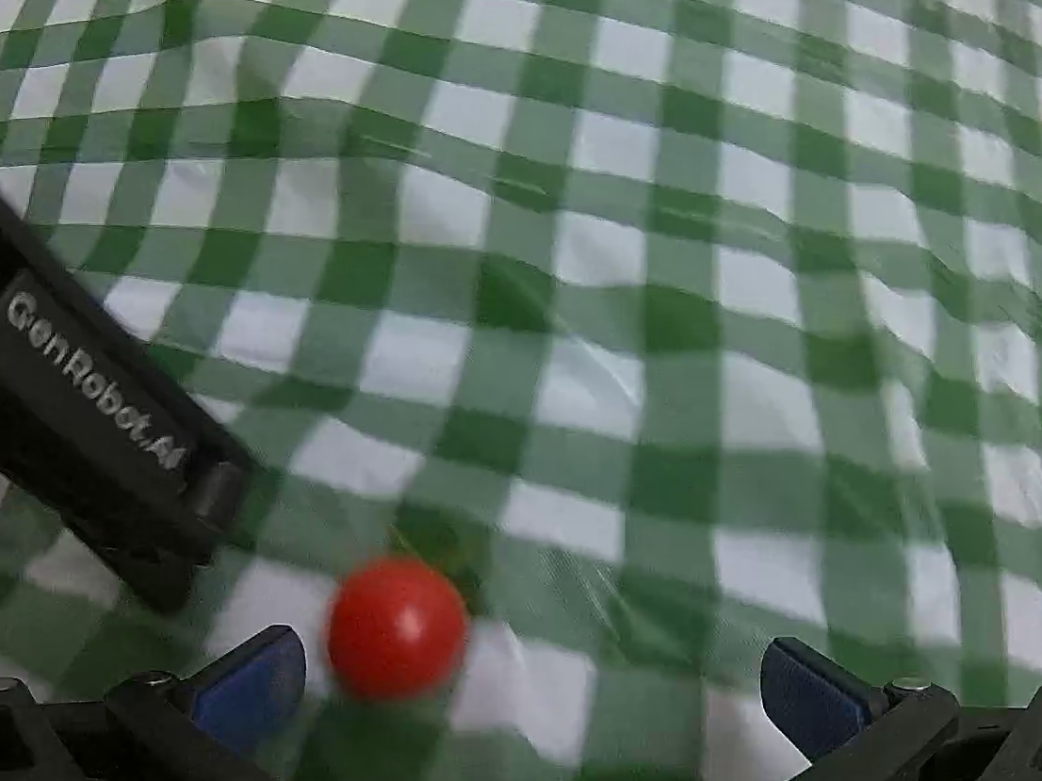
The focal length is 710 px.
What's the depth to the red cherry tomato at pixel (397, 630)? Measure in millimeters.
151 millimeters.

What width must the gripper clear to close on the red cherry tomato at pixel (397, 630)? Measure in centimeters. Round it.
3 centimeters.

